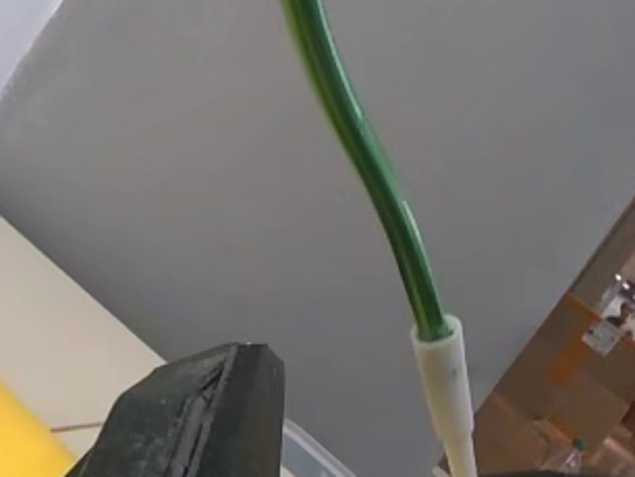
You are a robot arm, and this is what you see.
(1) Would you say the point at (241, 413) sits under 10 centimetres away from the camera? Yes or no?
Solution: yes
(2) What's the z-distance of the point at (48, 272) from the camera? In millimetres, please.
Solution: The camera sees the point at (48, 272) at a depth of 737 millimetres.
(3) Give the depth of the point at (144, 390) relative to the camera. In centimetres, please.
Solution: The point at (144, 390) sits 7.8 centimetres from the camera.
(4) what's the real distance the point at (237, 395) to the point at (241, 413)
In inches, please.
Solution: The point at (237, 395) and the point at (241, 413) sit about 0.1 inches from each other.
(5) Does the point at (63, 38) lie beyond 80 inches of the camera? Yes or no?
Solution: no
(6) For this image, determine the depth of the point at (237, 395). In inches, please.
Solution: The camera is separated from the point at (237, 395) by 3.0 inches.
